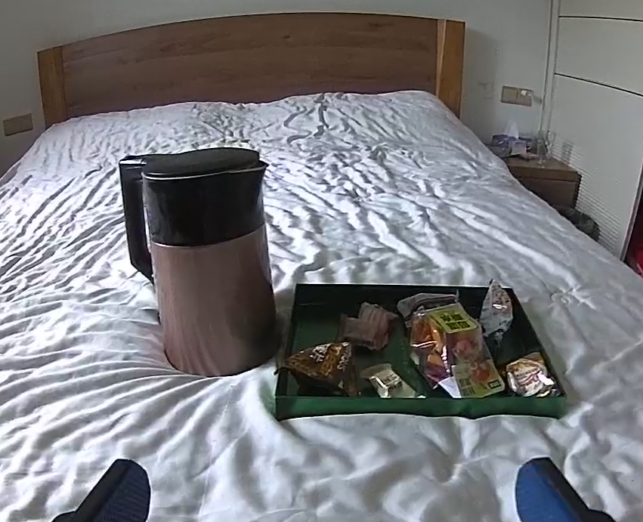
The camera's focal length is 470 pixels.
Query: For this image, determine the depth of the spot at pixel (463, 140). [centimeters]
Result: Looks like 156.1 cm.
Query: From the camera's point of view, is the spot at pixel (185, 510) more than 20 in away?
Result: No
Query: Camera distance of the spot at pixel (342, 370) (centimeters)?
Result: 46.4 cm from the camera.
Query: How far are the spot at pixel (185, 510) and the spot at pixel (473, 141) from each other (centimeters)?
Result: approx 153.1 cm
